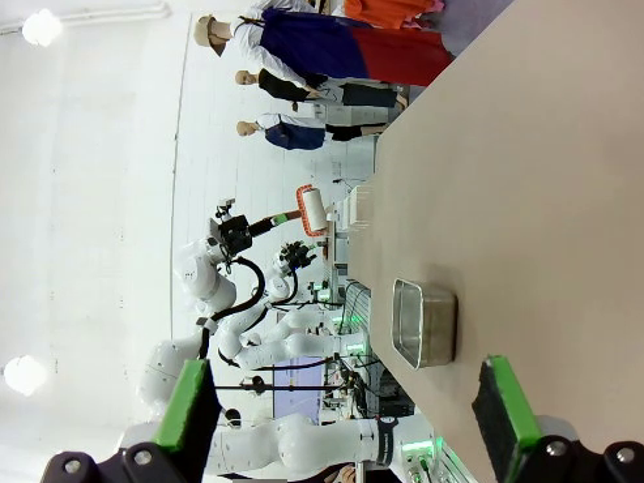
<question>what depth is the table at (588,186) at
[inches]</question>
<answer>about 14.0 inches</answer>
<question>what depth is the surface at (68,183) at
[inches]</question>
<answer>about 167.4 inches</answer>
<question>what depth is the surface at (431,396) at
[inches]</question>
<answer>about 29.5 inches</answer>
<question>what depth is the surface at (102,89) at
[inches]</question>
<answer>about 171.9 inches</answer>
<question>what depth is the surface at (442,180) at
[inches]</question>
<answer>about 29.4 inches</answer>
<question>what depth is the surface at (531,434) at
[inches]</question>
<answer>about 3.8 inches</answer>
